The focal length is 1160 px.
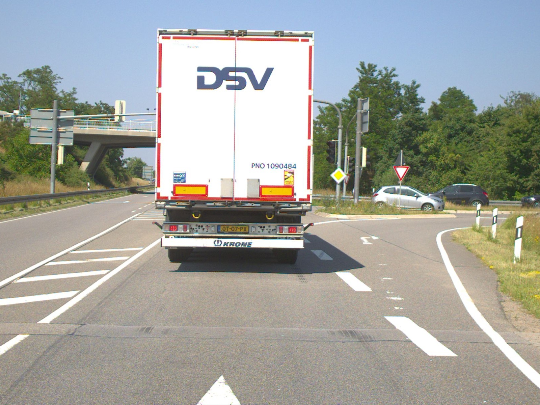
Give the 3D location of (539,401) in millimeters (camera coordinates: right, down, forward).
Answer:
(1922, 1412, 8286)

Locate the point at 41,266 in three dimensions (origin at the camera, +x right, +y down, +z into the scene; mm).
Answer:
(-3858, 1064, 19464)

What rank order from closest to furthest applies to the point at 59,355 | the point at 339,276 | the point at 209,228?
the point at 59,355
the point at 339,276
the point at 209,228

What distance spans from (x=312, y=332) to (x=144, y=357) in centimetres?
235

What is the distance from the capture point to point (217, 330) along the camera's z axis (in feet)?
38.5

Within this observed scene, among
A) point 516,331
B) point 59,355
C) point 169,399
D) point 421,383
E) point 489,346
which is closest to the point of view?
point 169,399

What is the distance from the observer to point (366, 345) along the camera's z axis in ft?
36.3

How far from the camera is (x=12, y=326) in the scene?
38.4ft

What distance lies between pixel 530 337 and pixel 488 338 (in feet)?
1.93

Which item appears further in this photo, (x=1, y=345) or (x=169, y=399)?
(x=1, y=345)

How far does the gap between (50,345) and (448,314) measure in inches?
208

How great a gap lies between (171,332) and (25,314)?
219 centimetres

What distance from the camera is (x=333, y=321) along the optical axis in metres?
12.9

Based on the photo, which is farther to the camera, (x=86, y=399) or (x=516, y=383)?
(x=516, y=383)

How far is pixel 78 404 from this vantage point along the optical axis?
7.86 m

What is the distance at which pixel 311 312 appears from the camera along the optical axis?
13577 millimetres

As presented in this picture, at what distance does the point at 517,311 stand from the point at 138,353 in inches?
247

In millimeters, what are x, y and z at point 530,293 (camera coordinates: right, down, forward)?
(3635, 1265, 16234)

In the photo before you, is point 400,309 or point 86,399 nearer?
point 86,399

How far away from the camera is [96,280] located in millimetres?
17116

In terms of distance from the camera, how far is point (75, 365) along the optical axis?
9.40 meters

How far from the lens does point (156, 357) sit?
992cm

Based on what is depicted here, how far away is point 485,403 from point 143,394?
2423 mm
